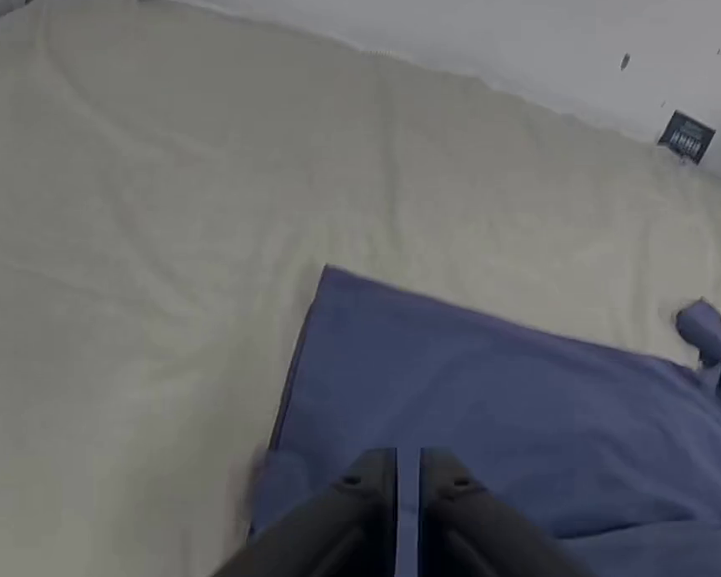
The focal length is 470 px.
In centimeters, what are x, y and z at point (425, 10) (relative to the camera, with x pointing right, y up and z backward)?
(14.2, 65.9, -98.6)

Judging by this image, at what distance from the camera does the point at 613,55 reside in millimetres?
998

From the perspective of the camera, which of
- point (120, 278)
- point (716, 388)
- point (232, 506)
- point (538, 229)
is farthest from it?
point (538, 229)

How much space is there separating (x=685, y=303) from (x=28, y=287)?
2.404ft

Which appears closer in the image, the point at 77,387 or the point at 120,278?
the point at 77,387

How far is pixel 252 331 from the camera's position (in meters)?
0.356

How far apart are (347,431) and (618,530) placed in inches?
8.71

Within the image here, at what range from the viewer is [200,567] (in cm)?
23.4

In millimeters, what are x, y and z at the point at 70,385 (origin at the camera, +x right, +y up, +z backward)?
(-200, -68, -286)

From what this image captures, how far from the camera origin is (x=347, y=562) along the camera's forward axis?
0.072 meters

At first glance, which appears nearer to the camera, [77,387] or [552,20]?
[77,387]

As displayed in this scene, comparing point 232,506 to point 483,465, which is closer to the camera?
point 232,506

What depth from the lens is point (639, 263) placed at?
22.44 inches

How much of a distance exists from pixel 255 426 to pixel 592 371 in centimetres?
30.1

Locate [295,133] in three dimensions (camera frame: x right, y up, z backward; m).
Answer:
(-0.085, 0.194, -0.576)

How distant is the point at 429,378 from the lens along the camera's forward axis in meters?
0.361

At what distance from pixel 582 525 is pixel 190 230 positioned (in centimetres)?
40.4

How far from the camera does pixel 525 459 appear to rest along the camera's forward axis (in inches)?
12.91

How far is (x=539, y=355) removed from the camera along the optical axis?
402mm

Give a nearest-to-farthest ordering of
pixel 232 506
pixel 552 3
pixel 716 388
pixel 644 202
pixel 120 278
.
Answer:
pixel 232 506 → pixel 120 278 → pixel 716 388 → pixel 644 202 → pixel 552 3

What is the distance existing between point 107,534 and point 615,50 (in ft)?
4.372

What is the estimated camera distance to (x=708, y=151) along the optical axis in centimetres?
113.4

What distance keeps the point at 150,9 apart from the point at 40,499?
0.937 metres
